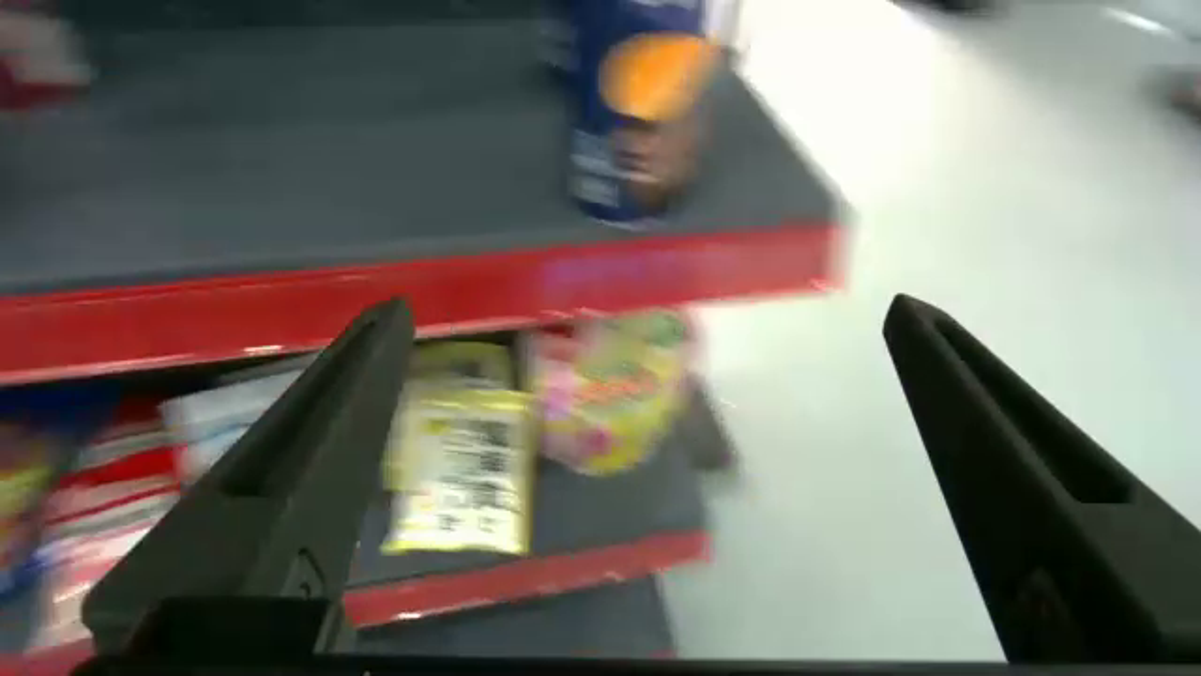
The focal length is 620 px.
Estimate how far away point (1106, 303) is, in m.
1.69
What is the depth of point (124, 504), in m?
0.59
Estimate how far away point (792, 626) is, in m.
1.09
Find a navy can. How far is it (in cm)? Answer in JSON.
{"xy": [644, 49], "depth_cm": 24.3}
